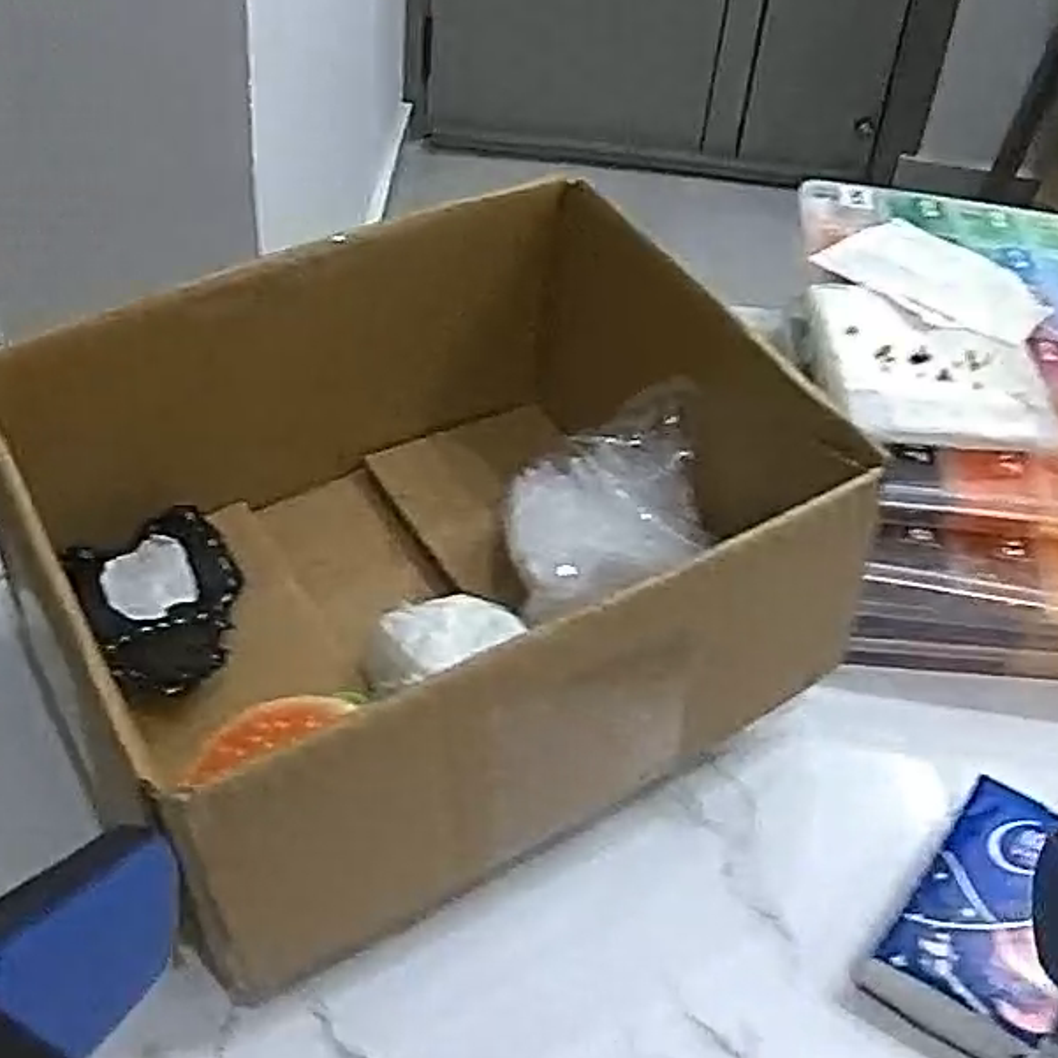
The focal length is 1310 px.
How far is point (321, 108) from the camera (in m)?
1.211
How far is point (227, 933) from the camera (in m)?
0.277
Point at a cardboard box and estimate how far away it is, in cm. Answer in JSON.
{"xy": [354, 395], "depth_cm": 41.9}
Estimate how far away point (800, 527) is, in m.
0.323
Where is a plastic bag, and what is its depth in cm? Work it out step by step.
Position in the image: (599, 514)
Opposite edges: (507, 541), (689, 468)
Span in pixels = √((689 − 507)² + (541 − 468)²) = 196 px
Real span ≈ 6.0 cm
Distance from the camera = focal length × real span / span in pixels = 1310 × 6.0 / 196 = 40.1 cm
